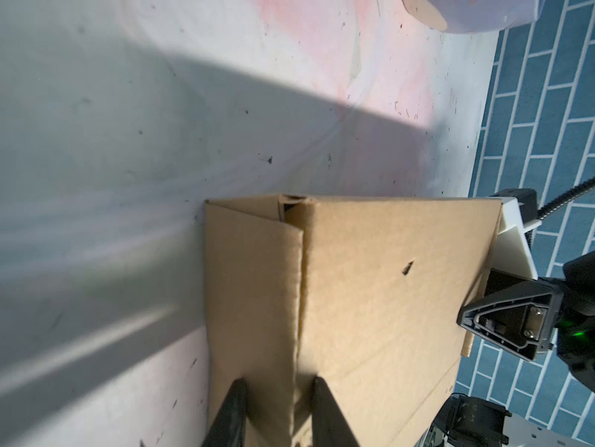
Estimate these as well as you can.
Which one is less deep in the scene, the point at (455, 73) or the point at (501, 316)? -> The point at (501, 316).
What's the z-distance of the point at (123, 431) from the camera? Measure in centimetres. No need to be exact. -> 9 cm.
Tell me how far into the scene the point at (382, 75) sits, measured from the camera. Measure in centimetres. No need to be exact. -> 20 cm.
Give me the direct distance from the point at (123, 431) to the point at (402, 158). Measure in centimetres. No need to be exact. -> 28 cm.
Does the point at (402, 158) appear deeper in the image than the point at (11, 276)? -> Yes.
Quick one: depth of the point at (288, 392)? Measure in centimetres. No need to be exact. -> 8 cm.
